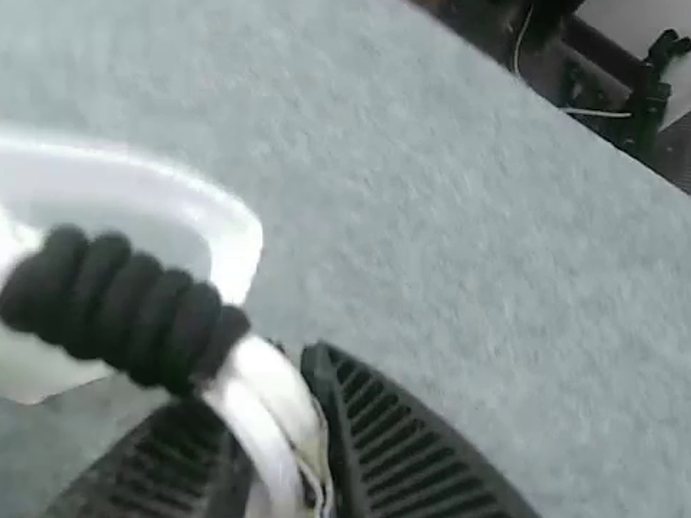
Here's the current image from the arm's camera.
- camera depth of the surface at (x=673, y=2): 1.56 meters
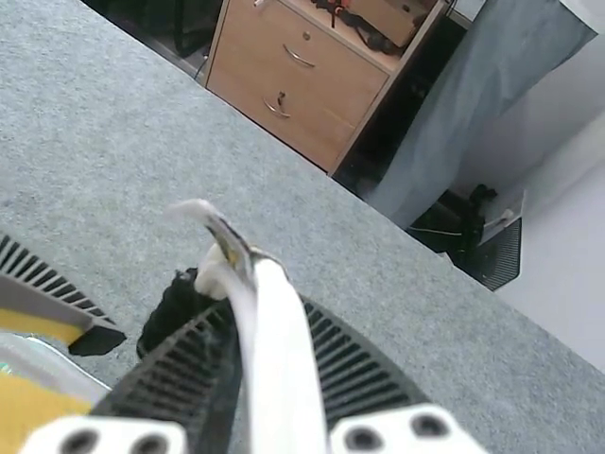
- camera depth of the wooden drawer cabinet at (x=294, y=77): 1.30 meters
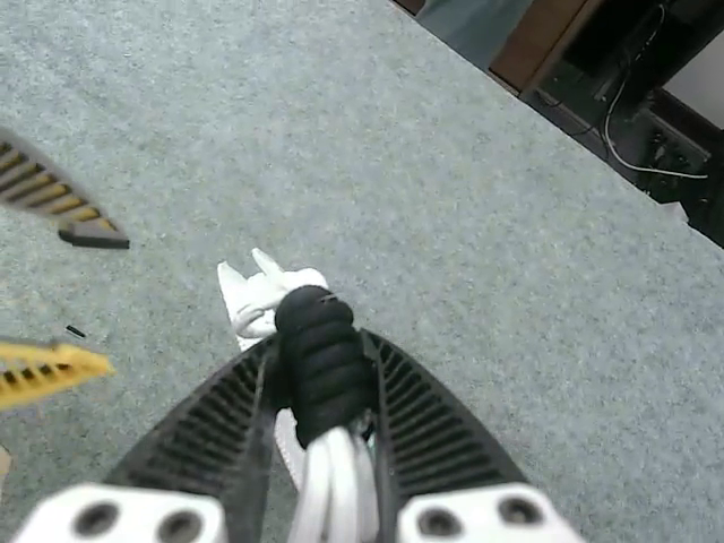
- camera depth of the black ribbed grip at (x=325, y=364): 0.12 meters
